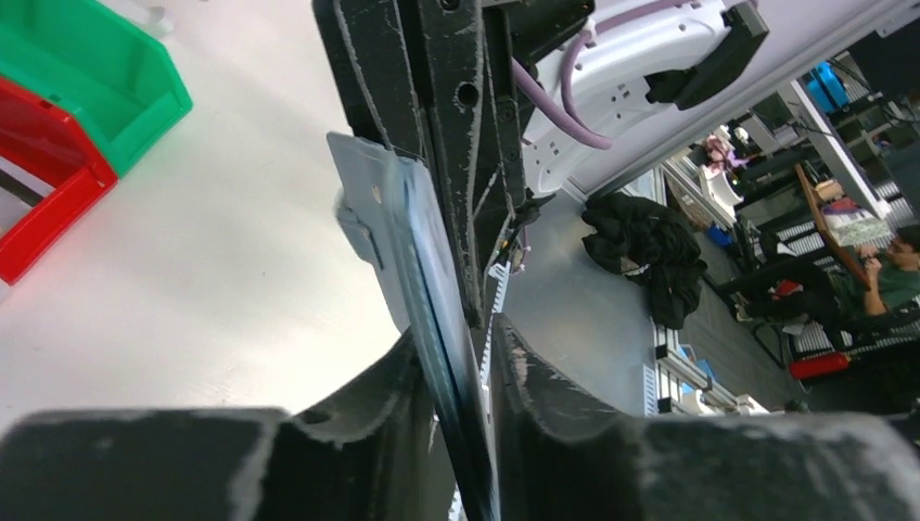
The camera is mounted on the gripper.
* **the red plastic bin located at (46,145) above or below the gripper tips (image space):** above
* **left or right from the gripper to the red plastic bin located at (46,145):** left
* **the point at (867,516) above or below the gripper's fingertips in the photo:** below
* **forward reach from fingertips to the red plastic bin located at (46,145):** 238 millimetres
